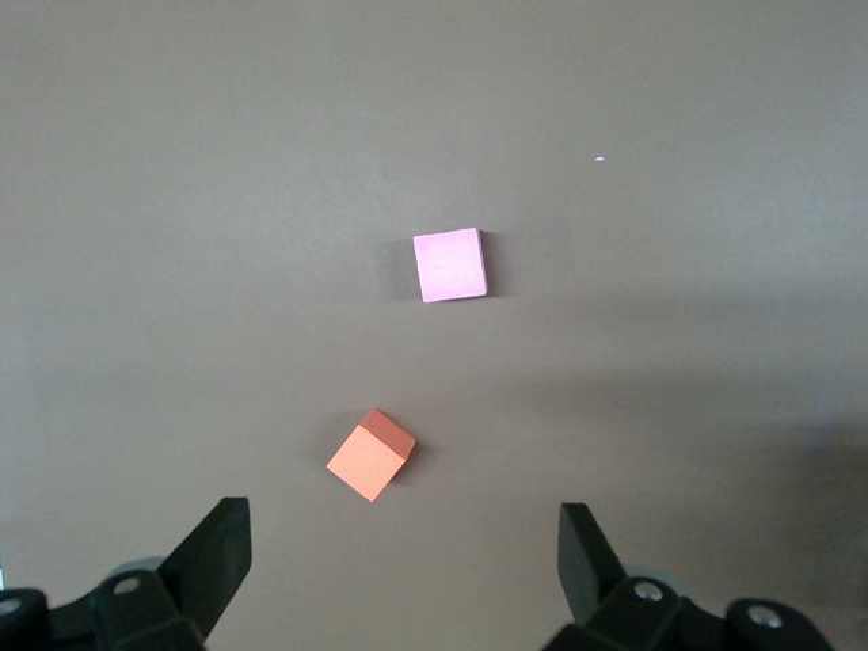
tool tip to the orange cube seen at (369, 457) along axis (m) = 0.355
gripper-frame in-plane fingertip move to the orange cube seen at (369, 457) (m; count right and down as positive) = [-0.059, 0.096]
